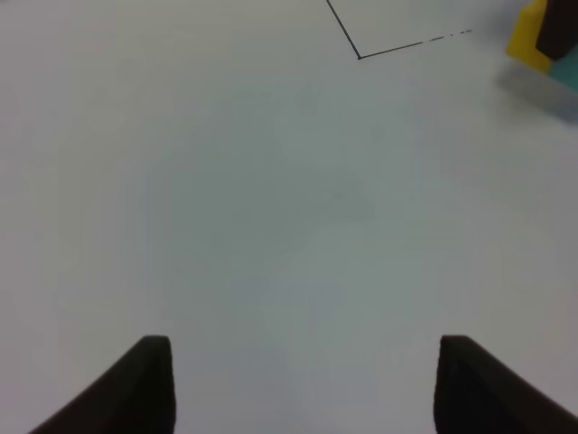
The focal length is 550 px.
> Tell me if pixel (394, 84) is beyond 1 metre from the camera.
no
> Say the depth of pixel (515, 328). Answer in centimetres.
36.9 centimetres
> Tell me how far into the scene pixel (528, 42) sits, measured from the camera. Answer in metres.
0.453 metres
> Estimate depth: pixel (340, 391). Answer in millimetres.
349 millimetres
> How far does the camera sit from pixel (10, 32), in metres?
0.566 metres
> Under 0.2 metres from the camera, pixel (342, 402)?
no
